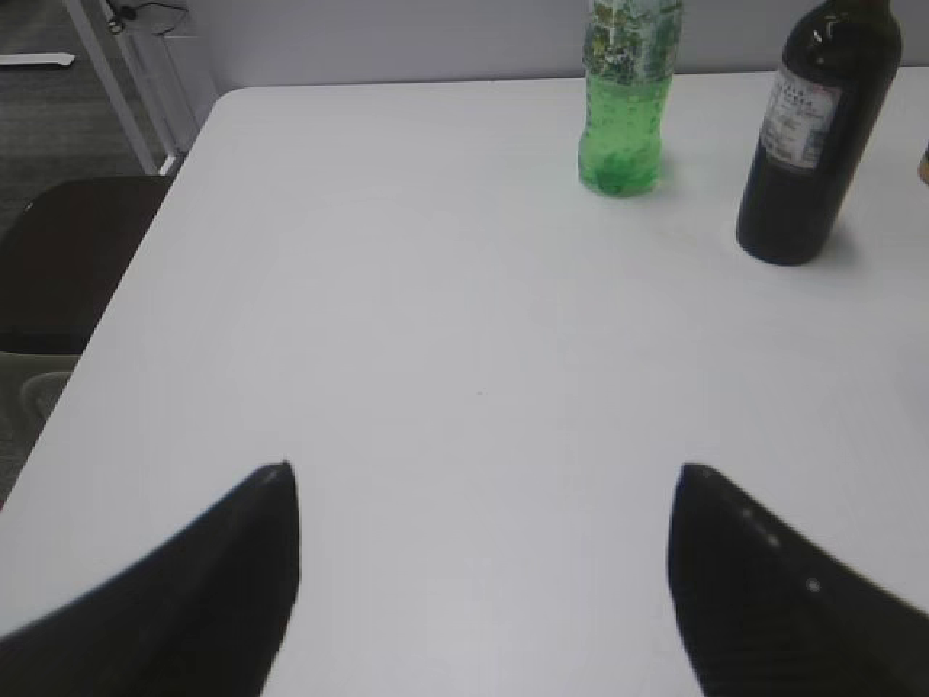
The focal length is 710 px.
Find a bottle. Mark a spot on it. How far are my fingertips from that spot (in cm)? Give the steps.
Where the fingertips would meet: pixel (481, 520), depth ≈ 12.0 cm
Bottle: pixel (844, 50), depth ≈ 37.8 cm
Forward = object depth − fingertip depth = 37.8 − 12.0 = 25.8 cm
Right of the fingertips ≈ 19.5 cm
Down from the fingertips ≈ -17.8 cm
Straight-line distance = √(forward² + right² + down²) = √(25.8² + 19.5² + (-17.8)²) = 36.9 cm
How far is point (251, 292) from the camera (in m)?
0.481
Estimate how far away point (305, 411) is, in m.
0.411
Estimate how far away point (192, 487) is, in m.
0.382
